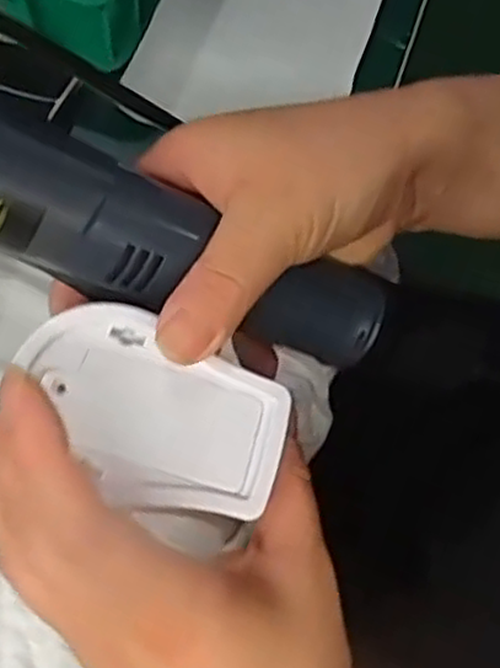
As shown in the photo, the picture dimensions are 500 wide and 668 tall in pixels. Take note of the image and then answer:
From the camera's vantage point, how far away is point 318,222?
260 mm

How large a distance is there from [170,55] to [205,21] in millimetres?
30

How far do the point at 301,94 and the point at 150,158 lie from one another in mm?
213

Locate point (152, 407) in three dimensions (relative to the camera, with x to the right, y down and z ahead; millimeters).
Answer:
(-32, 23, 258)

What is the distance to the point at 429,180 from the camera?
28.9 centimetres

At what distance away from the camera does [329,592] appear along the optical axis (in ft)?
0.848

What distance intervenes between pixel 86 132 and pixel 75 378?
22.9 cm

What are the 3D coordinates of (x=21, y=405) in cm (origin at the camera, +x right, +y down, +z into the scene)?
(-6.3, 1.9, 21.5)

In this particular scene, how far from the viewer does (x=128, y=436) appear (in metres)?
0.254

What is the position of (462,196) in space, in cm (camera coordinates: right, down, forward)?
(7.9, -5.3, 30.4)

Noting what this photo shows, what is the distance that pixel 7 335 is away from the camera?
1.293ft

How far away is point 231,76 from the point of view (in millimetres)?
468

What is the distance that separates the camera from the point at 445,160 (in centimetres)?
28.5

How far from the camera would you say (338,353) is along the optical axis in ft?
1.015

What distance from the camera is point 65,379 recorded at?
25.4cm
